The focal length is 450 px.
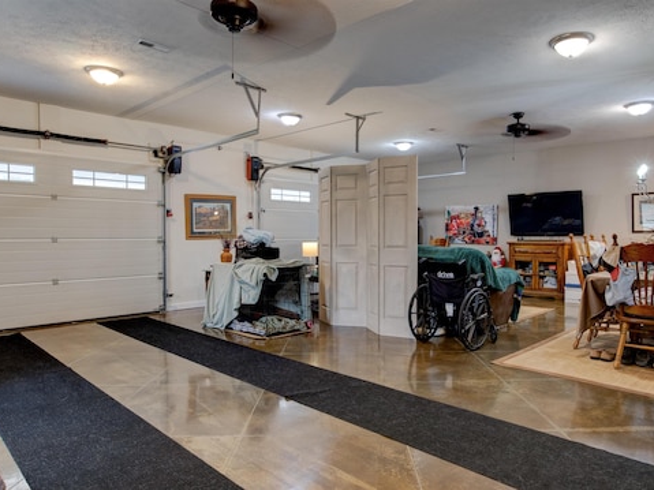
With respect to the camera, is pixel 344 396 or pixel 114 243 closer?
pixel 344 396

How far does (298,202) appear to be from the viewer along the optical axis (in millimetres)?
8953

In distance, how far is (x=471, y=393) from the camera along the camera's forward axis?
3361 millimetres

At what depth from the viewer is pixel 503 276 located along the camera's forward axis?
5.35 m

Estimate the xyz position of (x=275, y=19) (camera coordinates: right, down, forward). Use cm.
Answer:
(-40, -176, 352)

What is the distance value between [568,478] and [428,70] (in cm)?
386

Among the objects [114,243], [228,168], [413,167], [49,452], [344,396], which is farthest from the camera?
[228,168]

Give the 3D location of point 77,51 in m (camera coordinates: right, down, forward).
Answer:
(-2.31, -1.80, 4.31)

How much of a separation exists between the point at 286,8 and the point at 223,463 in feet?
10.1

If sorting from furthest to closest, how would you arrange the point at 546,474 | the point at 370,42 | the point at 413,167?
the point at 413,167
the point at 370,42
the point at 546,474

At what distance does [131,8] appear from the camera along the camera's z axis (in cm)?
344

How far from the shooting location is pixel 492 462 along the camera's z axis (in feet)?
7.64

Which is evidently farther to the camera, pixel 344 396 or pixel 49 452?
pixel 344 396

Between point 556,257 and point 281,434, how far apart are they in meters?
7.03

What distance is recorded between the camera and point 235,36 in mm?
3867

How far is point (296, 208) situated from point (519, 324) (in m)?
4.74

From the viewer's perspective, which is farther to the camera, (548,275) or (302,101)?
(548,275)

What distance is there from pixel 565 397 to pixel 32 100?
6.85m

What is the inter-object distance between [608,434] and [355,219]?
3.80m

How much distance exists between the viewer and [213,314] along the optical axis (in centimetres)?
586

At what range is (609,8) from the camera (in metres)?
3.21

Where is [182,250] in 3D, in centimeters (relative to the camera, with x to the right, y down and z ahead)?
(-232, 9, 737)

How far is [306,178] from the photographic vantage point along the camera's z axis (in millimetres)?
9124
